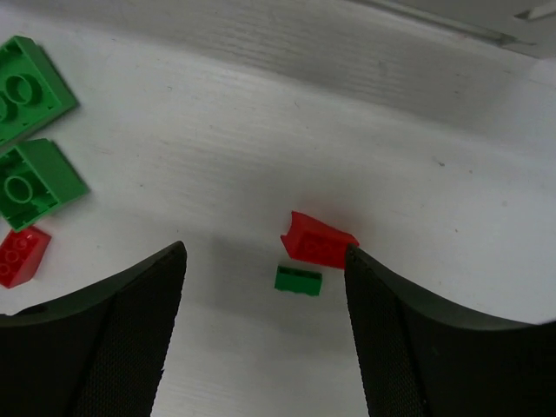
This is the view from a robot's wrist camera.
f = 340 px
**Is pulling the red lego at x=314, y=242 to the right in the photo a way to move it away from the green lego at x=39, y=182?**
yes

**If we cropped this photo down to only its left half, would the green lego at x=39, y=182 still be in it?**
yes

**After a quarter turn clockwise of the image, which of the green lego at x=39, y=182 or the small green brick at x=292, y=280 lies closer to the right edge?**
the green lego

